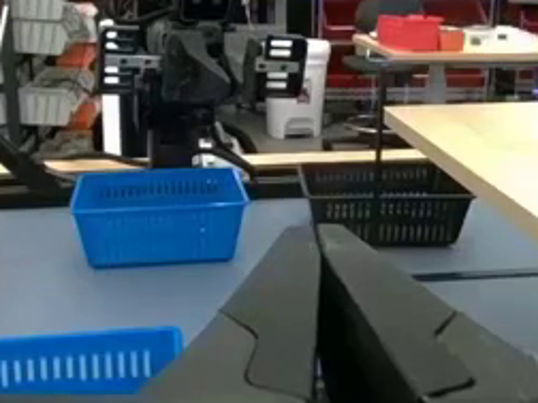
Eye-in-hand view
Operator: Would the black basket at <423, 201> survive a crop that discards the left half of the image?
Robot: yes
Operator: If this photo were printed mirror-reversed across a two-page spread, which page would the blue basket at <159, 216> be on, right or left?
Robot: right
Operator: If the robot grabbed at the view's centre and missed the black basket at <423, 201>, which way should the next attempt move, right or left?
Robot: right
